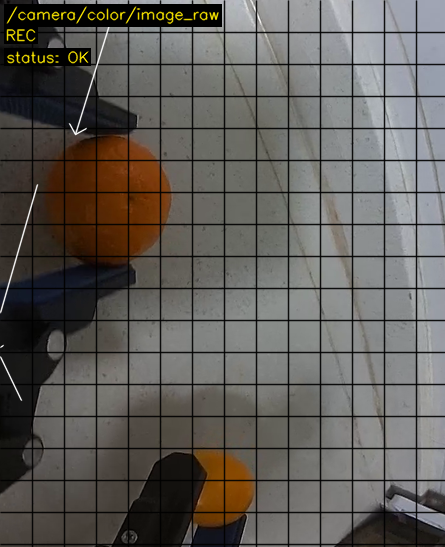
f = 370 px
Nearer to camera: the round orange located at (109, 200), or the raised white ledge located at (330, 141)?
The round orange.
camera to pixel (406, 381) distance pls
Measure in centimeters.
Roughly 24.2 centimetres.
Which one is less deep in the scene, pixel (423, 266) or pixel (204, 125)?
Pixel (204, 125).
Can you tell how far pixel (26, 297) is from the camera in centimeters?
Roughly 7.6 centimetres.
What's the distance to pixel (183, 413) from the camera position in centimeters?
Roughly 16.9 centimetres.
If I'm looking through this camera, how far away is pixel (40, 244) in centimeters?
Roughly 11.8 centimetres.
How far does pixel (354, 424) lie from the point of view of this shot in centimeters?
Roughly 27.2 centimetres.
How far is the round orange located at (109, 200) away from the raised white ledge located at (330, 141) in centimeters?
Roughly 12.2 centimetres.
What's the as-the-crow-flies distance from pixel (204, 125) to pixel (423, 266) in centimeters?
Roughly 13.9 centimetres.
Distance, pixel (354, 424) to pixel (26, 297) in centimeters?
Roughly 27.2 centimetres.
